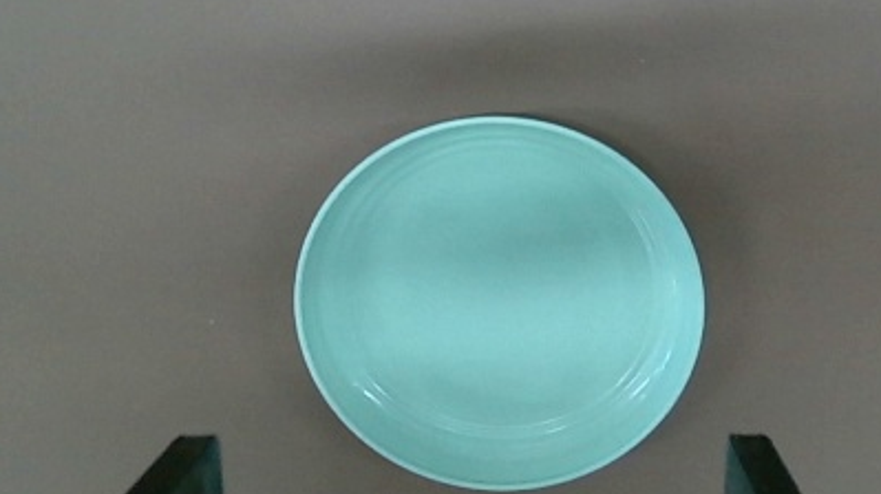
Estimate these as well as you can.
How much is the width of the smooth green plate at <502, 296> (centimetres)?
~19.5 cm
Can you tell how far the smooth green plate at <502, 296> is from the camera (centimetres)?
~43.3 cm
